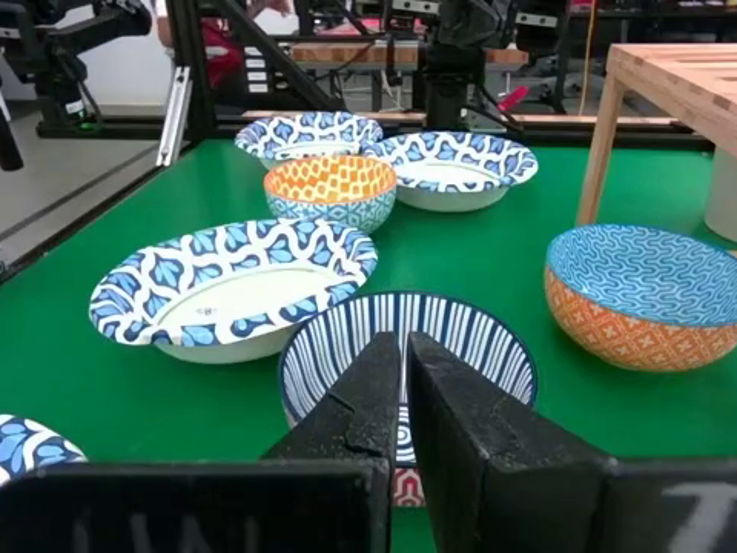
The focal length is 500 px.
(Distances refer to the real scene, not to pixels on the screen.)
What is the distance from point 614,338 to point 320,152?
0.49 metres

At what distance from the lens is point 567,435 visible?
6.3 cm

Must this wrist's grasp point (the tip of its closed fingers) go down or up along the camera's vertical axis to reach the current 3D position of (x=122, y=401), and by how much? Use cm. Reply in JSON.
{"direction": "down", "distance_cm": 5.5}

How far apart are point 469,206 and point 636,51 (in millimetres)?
215

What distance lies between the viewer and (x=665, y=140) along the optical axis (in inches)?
27.59

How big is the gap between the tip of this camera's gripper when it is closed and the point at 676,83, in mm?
221

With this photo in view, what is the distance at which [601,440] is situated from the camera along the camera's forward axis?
26.5 centimetres

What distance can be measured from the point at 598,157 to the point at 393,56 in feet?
5.20

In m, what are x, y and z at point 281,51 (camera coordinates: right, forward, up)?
(-0.123, 0.712, 0.319)

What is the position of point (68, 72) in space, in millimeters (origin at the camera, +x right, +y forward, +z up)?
(-444, 735, 301)

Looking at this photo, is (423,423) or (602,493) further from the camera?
(423,423)

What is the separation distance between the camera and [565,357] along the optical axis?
32.0 centimetres

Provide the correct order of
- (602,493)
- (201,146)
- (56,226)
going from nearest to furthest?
(602,493) < (56,226) < (201,146)

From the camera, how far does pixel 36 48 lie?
2.226 feet

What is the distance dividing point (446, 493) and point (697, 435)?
0.26 m

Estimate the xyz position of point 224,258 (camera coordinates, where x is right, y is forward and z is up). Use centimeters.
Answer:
(-11.3, 39.5, 1.4)

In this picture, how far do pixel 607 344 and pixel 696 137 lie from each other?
1.866 ft

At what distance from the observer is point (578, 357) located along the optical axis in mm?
320

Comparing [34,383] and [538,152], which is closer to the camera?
[34,383]

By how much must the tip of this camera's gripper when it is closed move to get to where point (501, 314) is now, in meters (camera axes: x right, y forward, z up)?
(0.086, 0.253, -0.008)

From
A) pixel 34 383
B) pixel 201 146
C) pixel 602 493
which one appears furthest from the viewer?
pixel 201 146

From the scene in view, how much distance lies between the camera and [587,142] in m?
0.72

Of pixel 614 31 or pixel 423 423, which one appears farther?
pixel 614 31

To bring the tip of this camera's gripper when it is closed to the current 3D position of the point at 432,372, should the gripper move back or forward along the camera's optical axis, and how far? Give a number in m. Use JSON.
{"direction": "back", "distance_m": 0.026}

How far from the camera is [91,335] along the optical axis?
35.2 centimetres

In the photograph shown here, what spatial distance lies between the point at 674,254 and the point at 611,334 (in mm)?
107

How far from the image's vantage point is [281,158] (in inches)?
22.22
